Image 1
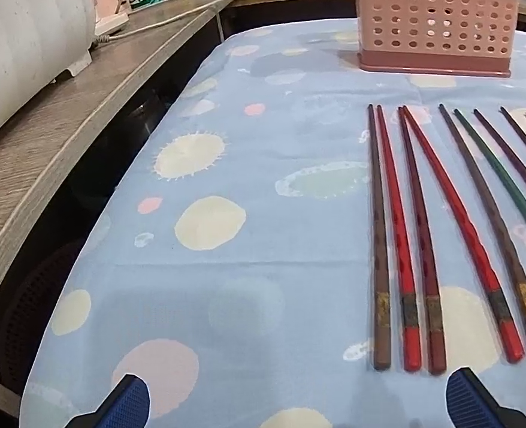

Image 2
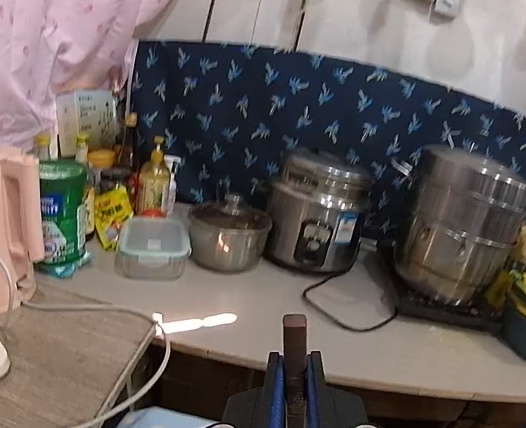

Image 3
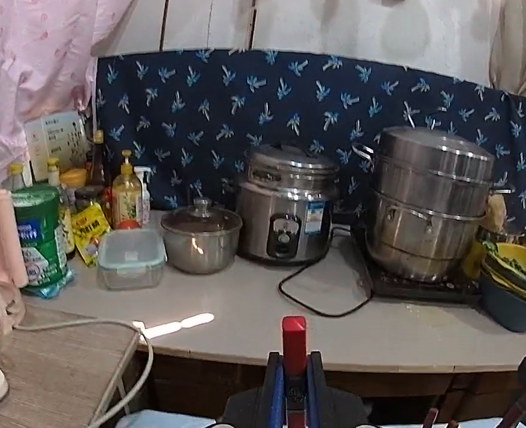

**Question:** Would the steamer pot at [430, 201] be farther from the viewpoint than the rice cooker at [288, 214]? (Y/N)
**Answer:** N

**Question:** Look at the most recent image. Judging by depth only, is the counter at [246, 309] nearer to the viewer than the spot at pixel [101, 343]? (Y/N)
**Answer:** N

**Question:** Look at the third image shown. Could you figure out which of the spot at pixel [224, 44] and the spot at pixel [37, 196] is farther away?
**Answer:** the spot at pixel [224, 44]

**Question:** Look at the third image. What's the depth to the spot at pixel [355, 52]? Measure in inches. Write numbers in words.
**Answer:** forty-two inches

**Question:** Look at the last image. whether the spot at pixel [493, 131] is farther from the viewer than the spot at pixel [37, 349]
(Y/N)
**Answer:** Y

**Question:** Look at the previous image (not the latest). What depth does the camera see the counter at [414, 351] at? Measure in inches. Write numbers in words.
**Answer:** twenty-five inches

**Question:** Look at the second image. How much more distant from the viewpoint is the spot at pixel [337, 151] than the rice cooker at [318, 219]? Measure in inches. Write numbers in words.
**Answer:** nine inches

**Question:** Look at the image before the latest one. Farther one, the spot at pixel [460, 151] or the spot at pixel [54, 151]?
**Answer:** the spot at pixel [54, 151]

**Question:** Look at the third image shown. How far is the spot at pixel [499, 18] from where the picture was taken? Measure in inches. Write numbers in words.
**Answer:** thirty-nine inches

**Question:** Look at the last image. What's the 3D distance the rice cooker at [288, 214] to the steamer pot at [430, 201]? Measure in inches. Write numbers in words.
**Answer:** twelve inches

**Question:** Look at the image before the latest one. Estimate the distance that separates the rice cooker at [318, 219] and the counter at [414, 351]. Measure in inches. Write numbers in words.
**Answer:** fourteen inches

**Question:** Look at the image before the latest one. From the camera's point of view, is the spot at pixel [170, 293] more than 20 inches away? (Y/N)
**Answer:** Y

